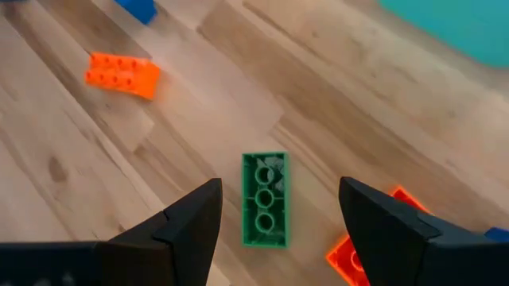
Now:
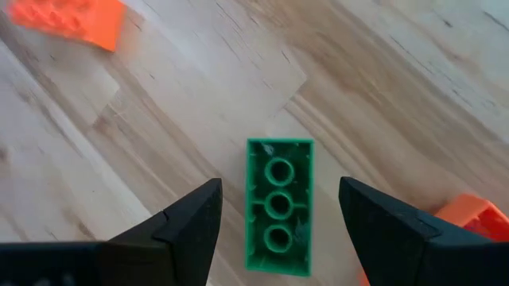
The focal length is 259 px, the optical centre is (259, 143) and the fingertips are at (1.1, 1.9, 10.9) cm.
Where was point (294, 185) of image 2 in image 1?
[275, 184]
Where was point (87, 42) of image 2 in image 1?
[134, 94]
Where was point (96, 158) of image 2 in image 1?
[135, 176]
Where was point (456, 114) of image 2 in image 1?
[385, 133]
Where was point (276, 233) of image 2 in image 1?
[263, 219]
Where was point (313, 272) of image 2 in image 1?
[288, 245]
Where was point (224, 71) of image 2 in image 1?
[227, 109]
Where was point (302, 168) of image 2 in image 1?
[280, 171]
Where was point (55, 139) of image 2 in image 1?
[105, 163]
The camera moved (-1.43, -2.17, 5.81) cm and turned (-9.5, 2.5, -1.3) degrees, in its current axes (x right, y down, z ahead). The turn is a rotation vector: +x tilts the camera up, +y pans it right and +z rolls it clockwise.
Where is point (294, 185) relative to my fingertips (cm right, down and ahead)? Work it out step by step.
Same point in image 1: (275, 184)
Lens distortion: small
With the camera's turn undone = (275, 184) rotated by (9.5, -2.5, 1.3) degrees = (263, 141)
Shift in y = 141 - 185 = -44 px
Pixels from centre = 141 - 143 = -2 px
Depth = (focal length * move down - pixels from centre * move ahead) / shift = (259 * (-2.17) - (-2) * 5.81) / (-44) = (-562.03 - (-11.62)) / (-44) = -550.41 / (-44) = 12.5 cm
Right of the camera = (x - centre x) * depth / focal length = (294 - 259) * 12.5 / 259 = 1.7 cm
Down from the camera = (y - centre y) * depth / focal length = (185 - 143) * 12.5 / 259 = 2.0 cm
Offset = (right, down, depth) - fingertips = (1.7, 2.0, 12.5) - (1.1, 1.9, 10.9) = (0.6, 0.1, 1.6) cm
Would the fingertips close on that exact spot? maybe
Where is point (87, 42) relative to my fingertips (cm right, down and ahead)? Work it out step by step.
Same point in image 1: (134, 94)
Lens distortion: small
With the camera's turn undone = (134, 94) rotated by (9.5, -2.5, 1.3) degrees = (115, 43)
Shift in x = 115 - 87 = 28 px
Pixels from centre = 115 - 259 = -144 px
Depth = (focal length * move right - pixels from centre * move ahead) / shift = (259 * (-1.43) - (-144) * 5.81) / 28 = (-370.37 - (-836.64)) / 28 = 466.27 / 28 = 16.7 cm
Right of the camera ≈ -11.3 cm
Down from the camera ≈ -6.6 cm
Offset = (right, down, depth) - fingertips = (-11.3, -6.6, 16.7) - (1.1, 1.9, 10.9) = (-12.4, -8.5, 5.8) cm
Would the fingertips close on that exact spot? no
